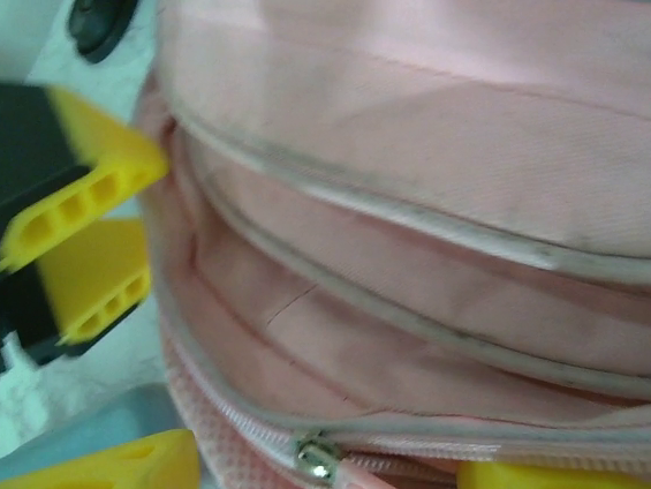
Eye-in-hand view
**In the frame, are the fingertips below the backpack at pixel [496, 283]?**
yes

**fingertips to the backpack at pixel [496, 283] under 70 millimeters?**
yes

